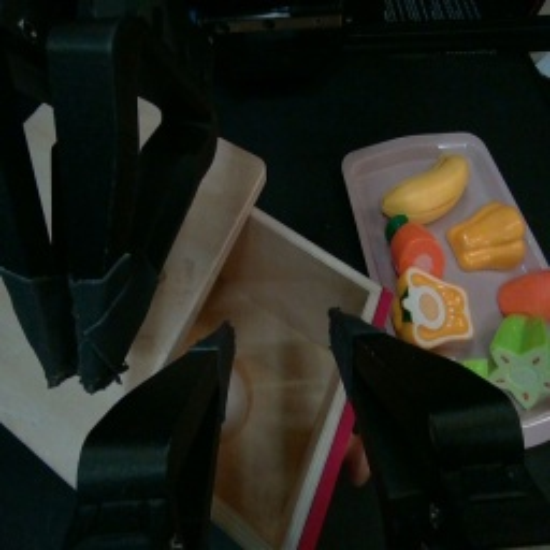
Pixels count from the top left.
Comparing the spot at pixel (462,452) and the spot at pixel (297,527), the smaller distance from the camera belongs to the spot at pixel (462,452).
The spot at pixel (407,493) is farther from the camera than the spot at pixel (138,484) by 3 centimetres.
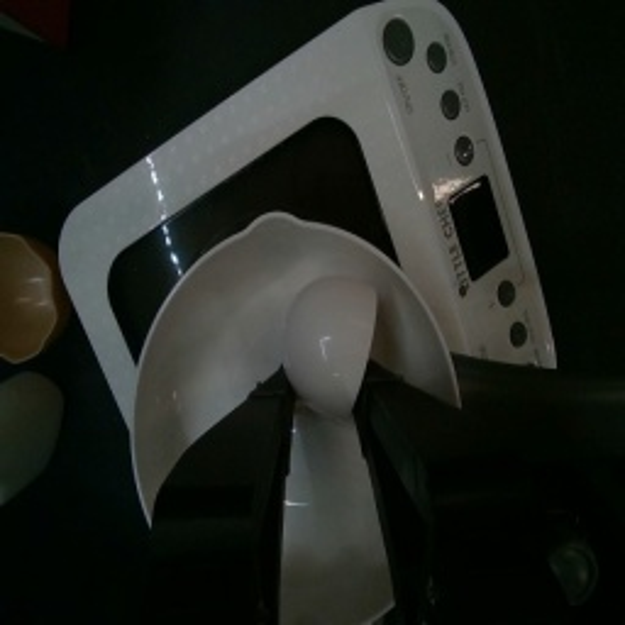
Comparing the spot at pixel (352,128) and the spot at pixel (113,62), the smaller distance from the camera belongs to the spot at pixel (352,128).
